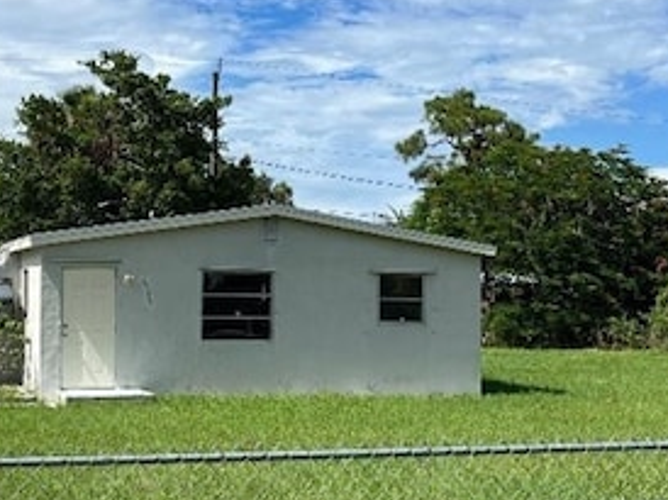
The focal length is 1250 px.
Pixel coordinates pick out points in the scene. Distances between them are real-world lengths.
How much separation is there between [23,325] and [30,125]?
16582 millimetres

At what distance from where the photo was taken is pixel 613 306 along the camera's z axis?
40.5 metres

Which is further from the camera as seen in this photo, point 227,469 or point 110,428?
point 110,428

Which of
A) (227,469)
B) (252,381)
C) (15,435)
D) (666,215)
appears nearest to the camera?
(227,469)

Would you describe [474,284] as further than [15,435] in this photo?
Yes

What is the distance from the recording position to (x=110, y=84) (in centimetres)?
3717

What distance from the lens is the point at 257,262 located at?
64.2 feet

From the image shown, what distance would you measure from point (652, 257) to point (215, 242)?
1024 inches

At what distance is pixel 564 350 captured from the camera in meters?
37.7

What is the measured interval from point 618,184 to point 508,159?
3589mm

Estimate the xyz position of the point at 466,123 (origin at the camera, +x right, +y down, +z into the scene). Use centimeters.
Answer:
(482, -465, 4674)

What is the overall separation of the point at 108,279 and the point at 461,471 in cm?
1018

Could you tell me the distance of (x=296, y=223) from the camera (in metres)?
19.8

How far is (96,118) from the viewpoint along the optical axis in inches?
1453

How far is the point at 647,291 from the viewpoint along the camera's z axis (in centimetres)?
4152

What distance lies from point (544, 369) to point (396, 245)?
8335 millimetres

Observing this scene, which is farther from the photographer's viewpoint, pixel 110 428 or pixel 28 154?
pixel 28 154

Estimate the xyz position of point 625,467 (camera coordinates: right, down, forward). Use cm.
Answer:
(241, 181, 1076)

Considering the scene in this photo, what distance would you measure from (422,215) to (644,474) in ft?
108

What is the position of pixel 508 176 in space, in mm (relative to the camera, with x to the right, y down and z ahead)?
(5636, -2387, 41753)

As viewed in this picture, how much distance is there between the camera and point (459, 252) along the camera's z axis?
67.5ft

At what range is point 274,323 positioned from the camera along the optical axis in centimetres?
1962

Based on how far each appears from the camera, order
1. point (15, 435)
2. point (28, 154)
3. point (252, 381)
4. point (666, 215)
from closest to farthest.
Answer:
point (15, 435) < point (252, 381) < point (28, 154) < point (666, 215)
